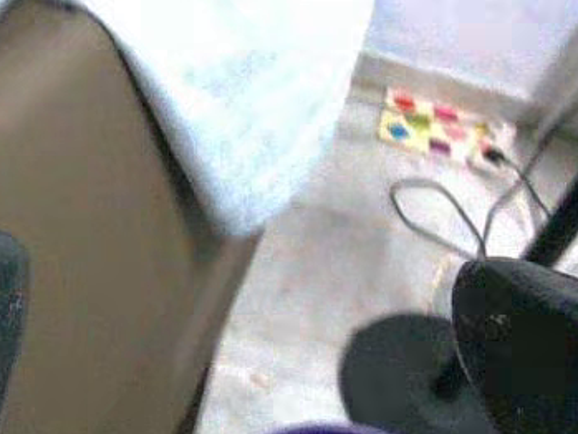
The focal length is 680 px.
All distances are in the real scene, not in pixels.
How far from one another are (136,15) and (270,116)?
0.07 m

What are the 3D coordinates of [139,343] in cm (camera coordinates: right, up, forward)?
(-5.7, -4.9, 25.1)

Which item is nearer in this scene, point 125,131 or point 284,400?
point 125,131

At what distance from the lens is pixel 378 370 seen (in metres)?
1.00

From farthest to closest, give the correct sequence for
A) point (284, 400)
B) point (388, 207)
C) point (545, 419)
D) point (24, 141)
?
1. point (388, 207)
2. point (284, 400)
3. point (24, 141)
4. point (545, 419)

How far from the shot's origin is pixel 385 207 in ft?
4.20

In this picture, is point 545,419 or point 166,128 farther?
point 166,128

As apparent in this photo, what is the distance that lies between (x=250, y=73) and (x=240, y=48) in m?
0.01

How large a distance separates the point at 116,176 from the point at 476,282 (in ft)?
0.46

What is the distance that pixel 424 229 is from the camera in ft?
4.14

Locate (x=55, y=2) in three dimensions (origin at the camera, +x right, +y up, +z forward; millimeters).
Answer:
(-71, 65, 197)

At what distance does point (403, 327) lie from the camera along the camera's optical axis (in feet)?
3.49

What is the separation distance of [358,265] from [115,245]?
0.96 m

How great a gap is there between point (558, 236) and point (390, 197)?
1.759ft

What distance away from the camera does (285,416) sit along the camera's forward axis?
36.20 inches

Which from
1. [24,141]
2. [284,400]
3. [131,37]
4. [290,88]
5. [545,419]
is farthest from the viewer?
[284,400]

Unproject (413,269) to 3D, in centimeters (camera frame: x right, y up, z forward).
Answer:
(21.0, -9.2, 118.8)

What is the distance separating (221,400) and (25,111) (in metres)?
0.79

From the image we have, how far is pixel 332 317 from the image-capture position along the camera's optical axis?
106.2 cm

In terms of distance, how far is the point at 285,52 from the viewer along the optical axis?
0.891 feet

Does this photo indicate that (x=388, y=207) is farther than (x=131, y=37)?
Yes

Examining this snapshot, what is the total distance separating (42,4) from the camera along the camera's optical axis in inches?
7.65

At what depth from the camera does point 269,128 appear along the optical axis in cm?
26.6
